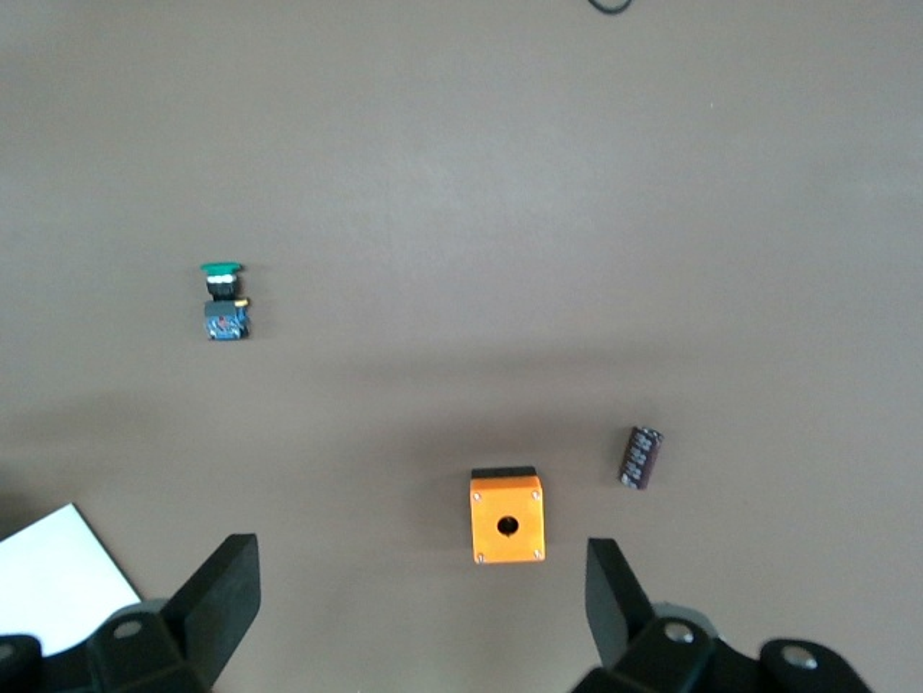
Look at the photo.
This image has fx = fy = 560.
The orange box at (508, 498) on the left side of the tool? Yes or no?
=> no
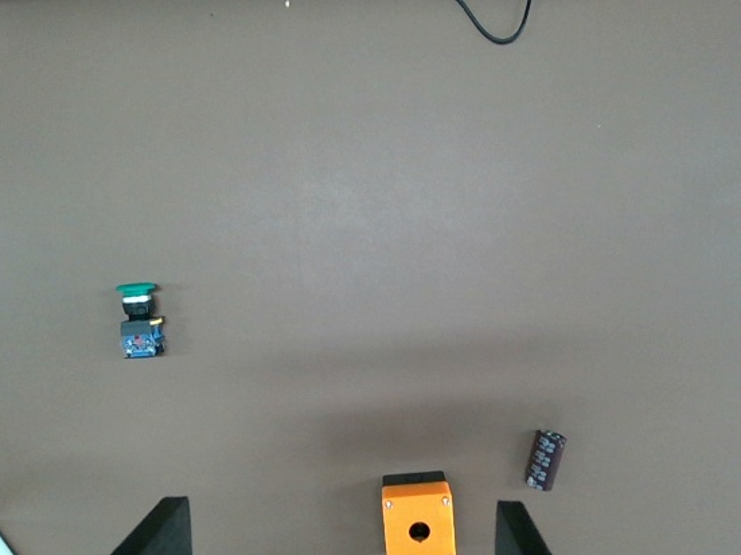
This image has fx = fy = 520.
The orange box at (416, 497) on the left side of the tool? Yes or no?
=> no
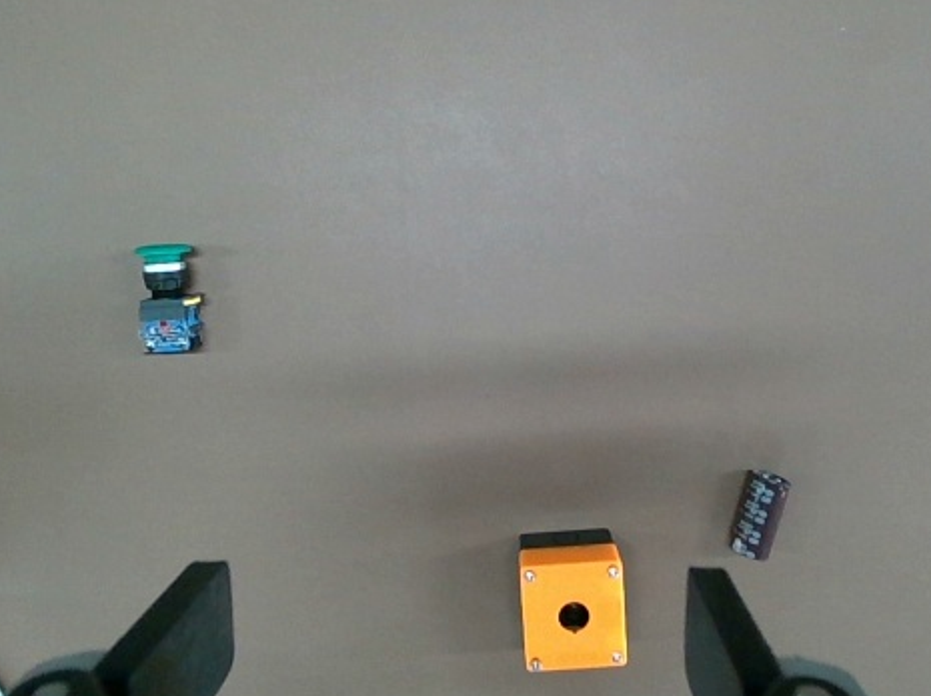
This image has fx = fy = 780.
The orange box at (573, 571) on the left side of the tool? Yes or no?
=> no
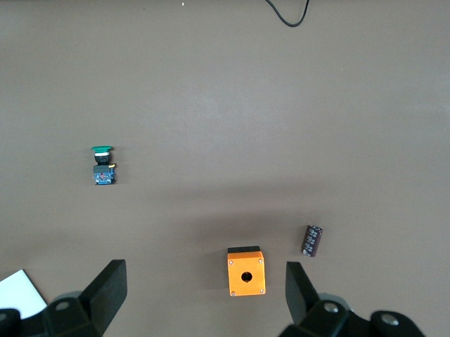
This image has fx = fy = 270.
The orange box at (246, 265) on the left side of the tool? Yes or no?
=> no
